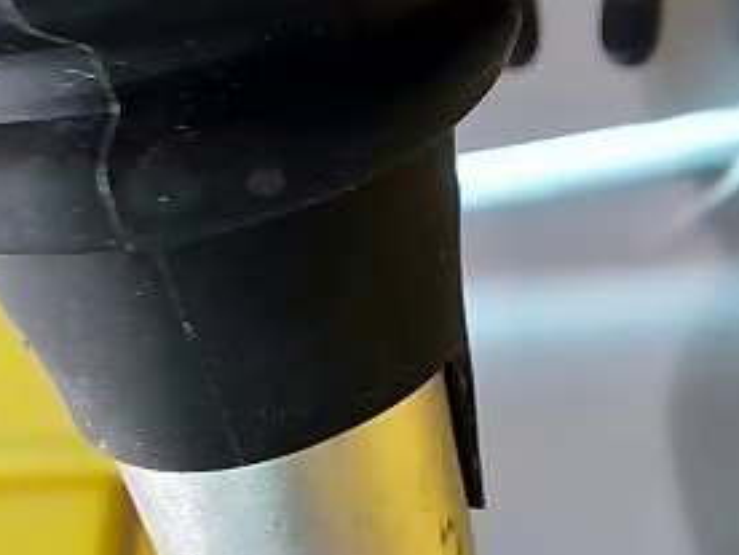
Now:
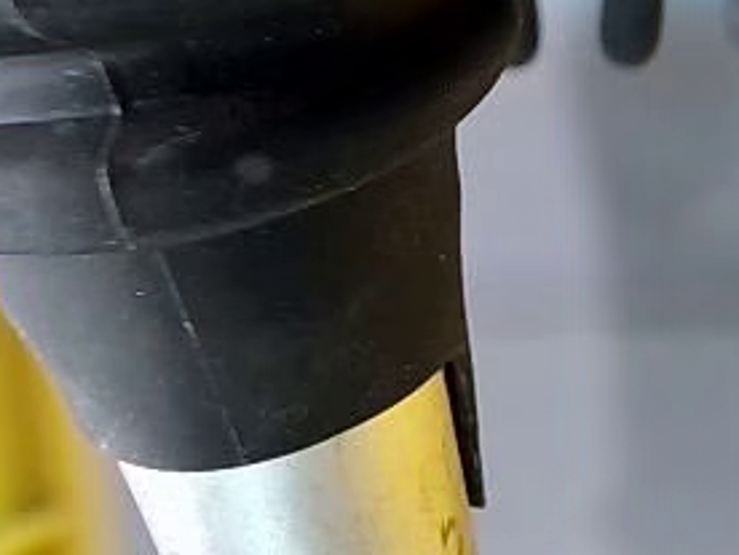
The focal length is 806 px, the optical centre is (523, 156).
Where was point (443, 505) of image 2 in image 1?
on the gripper
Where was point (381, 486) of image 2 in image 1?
on the gripper
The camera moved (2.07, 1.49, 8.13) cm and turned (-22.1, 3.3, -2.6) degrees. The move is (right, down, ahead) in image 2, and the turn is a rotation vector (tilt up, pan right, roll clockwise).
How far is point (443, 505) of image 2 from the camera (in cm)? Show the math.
Same point in image 1: it moves with the camera, so can't triangulate
Estimated depth ≈ 9.8 cm
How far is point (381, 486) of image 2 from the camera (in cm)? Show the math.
Same point in image 1: it moves with the camera, so can't triangulate
Estimated depth ≈ 9.0 cm
